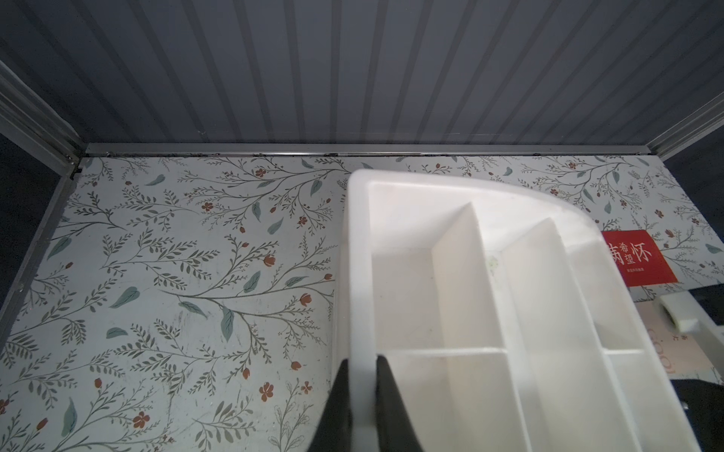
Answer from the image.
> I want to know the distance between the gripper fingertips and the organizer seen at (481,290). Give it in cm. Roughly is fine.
About 9 cm.
